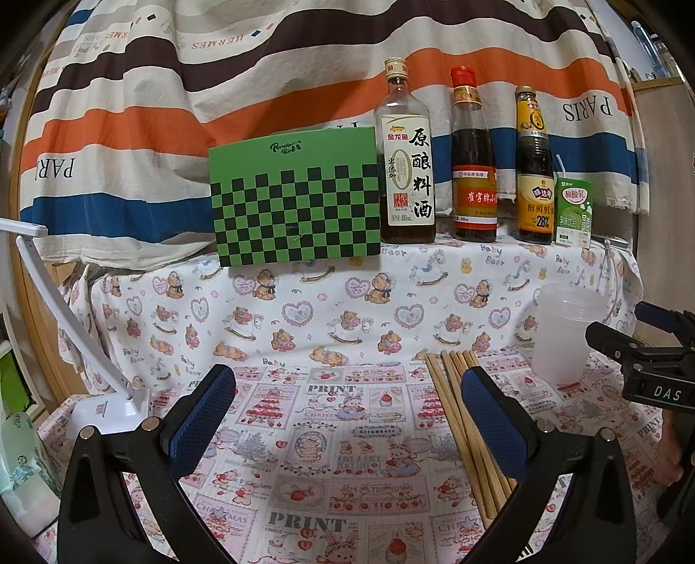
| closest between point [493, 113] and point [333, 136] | point [333, 136] |
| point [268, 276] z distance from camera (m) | 0.30 |
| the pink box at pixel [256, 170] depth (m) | Can't see any pink box. |
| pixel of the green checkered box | [296, 199] |
